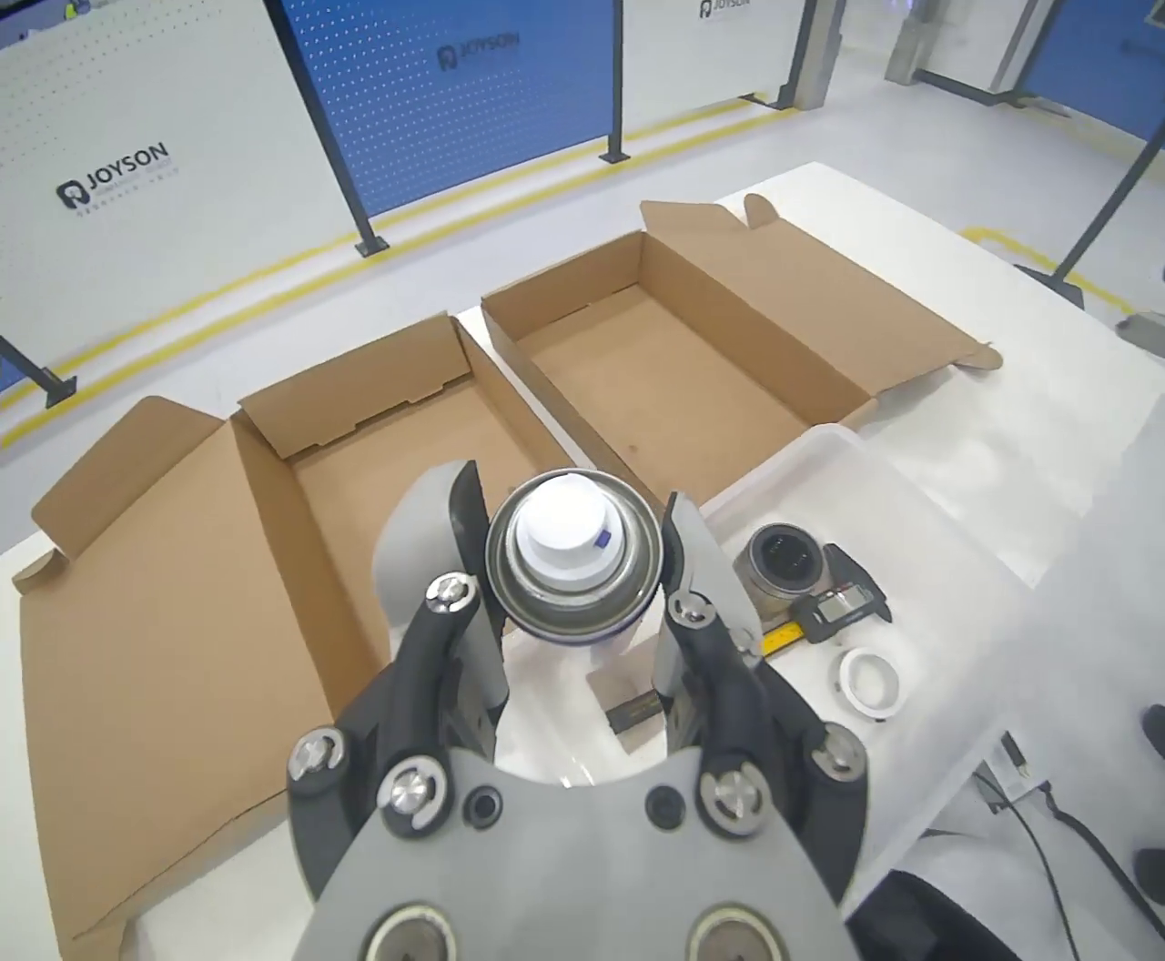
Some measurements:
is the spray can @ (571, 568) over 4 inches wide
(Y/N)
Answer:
N
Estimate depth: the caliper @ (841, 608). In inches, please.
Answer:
12.7 inches
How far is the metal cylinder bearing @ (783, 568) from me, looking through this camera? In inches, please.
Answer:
11.7 inches
